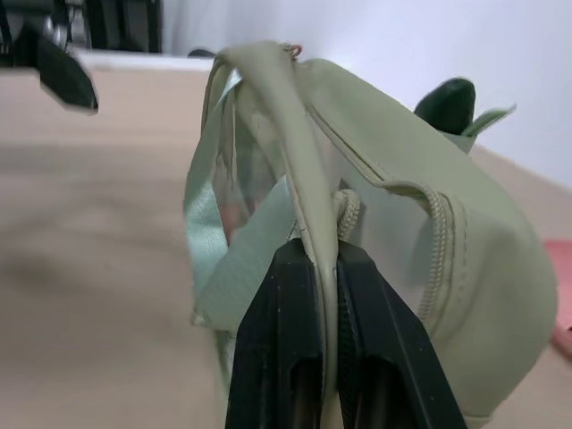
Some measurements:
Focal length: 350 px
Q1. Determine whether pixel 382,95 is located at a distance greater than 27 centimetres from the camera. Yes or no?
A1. no

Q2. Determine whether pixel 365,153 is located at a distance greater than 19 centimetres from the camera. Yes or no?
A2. no

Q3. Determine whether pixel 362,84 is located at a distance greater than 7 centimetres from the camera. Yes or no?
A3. yes

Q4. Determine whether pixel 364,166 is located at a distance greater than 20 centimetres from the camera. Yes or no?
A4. no

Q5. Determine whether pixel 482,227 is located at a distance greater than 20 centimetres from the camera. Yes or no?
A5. no

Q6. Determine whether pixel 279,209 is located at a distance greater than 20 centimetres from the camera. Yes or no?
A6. no

